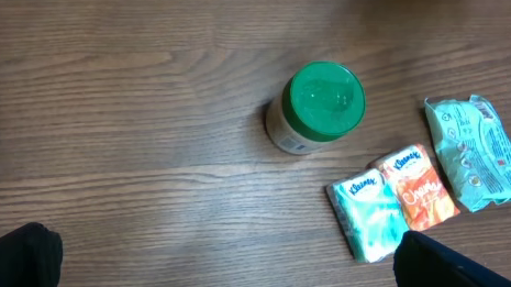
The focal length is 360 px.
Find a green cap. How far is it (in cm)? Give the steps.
Position in the image: (324, 102)
Edges: (296, 130), (352, 74)
Size in the image = √((352 - 296)² + (130 - 74)²) = 79 px
True size ≈ 6.8 cm
Depth = focal length · true size / size in the image = 360 · 6.8 / 79 = 31.0 cm
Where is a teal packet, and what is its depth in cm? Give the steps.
Position in the image: (478, 157)
Edges: (452, 100), (498, 203)
Size in the image = √((498 - 452)² + (203 - 100)²) = 113 px
True size ≈ 11.1 cm
Depth = focal length · true size / size in the image = 360 · 11.1 / 113 = 35.4 cm
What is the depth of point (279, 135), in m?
0.334
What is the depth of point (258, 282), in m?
0.324
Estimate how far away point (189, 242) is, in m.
0.326
